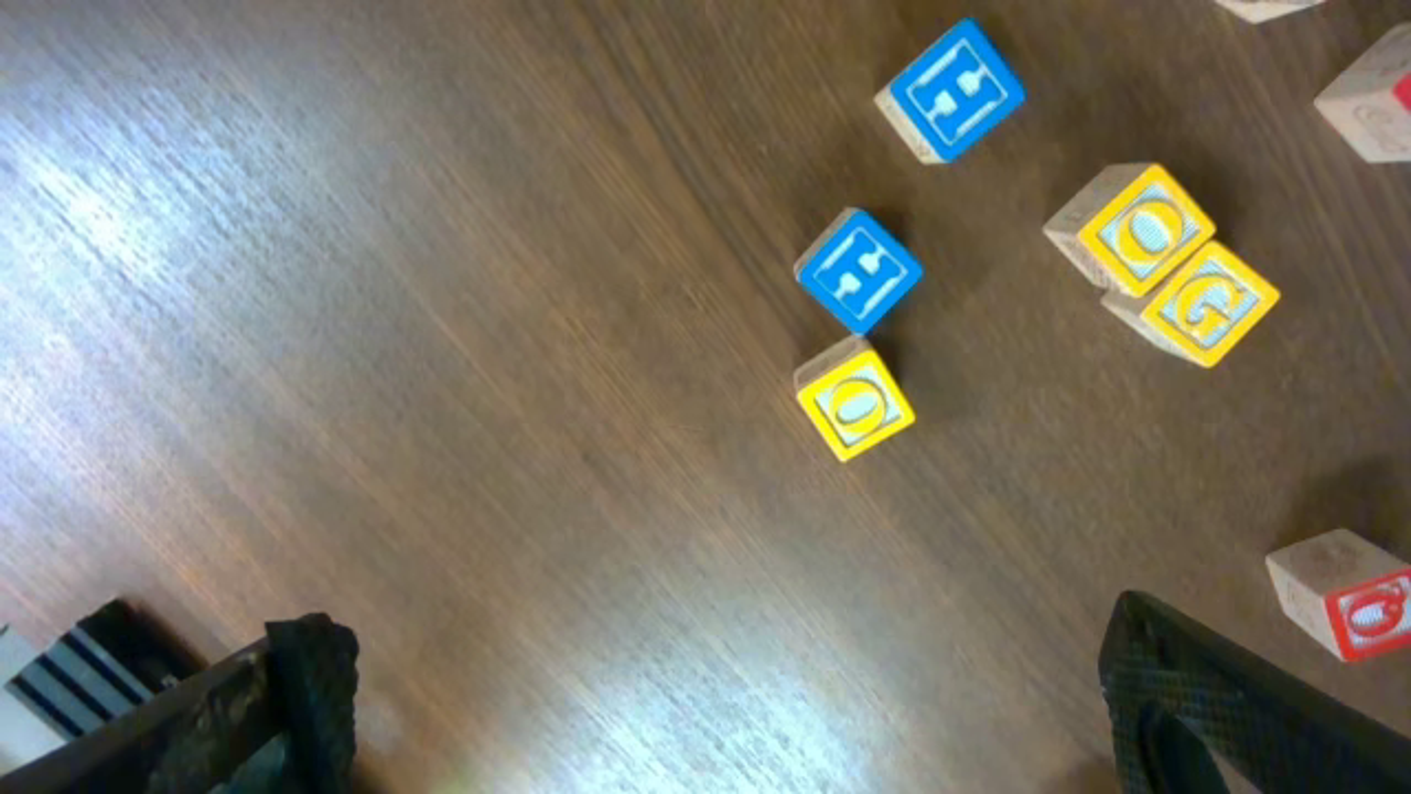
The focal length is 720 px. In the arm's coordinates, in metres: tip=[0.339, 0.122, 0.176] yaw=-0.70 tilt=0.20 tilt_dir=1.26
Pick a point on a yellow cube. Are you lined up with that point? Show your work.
Yellow cube: at (849, 395)
Where the gripper would land: (744, 357)
Gap right in the image ≈ 0.038 m
Gap up in the image ≈ -0.006 m
Image right, in the arm's axes = (cos(yaw), sin(yaw)) = (cos(-0.70), sin(-0.70)) = (0.765, -0.644)
Image up, in the arm's axes = (-sin(yaw), cos(yaw)) = (0.644, 0.765)
Move = gap right * image right + gap up * image up = 0.038 * (0.765, -0.644) + (-0.006) * (0.644, 0.765) = (0.025, -0.029) m
Target = tip + move = (0.339, 0.122) + (0.025, -0.029) = (0.364, 0.093) m
Distance to move = sqrt(0.025^2 + (-0.029)^2) = 0.038 m
Lined up (within 0.02 m)? 0.038 >= 0.02, so no
